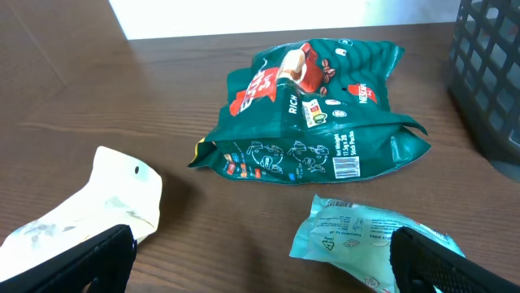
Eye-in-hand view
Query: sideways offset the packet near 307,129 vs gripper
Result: right by 41 millimeters
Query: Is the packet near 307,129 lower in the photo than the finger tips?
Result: no
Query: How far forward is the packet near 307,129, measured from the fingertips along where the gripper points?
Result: approx. 145 millimeters
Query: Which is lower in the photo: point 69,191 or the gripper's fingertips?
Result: the gripper's fingertips
